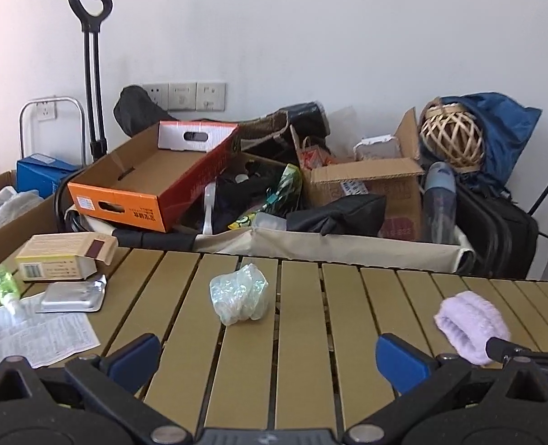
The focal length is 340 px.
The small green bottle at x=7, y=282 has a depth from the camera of 14 inches.
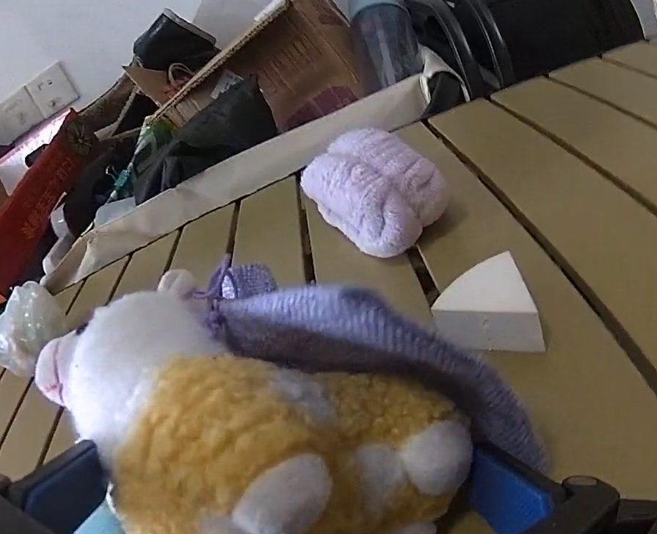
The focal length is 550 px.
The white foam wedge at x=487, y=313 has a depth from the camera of 8 inches.
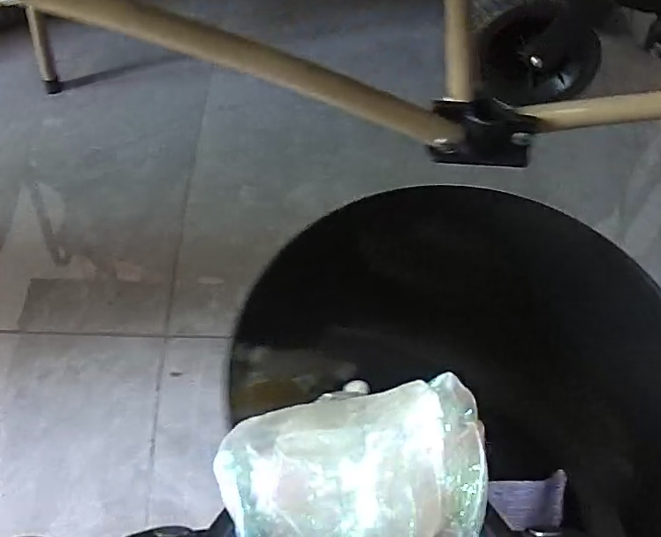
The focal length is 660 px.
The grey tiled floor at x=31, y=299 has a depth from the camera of 23 inches.
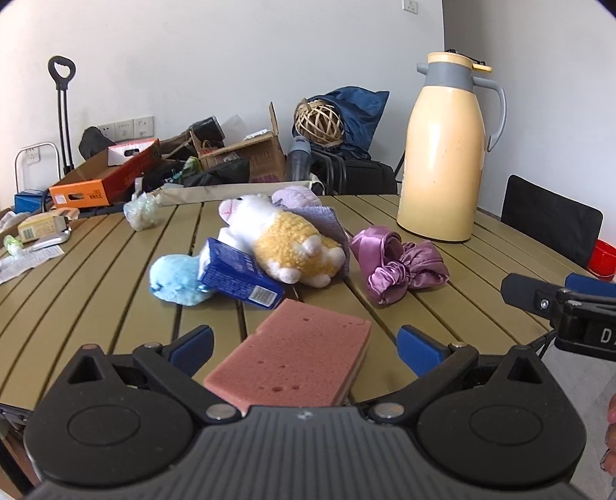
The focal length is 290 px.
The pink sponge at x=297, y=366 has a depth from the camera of 6 inches.
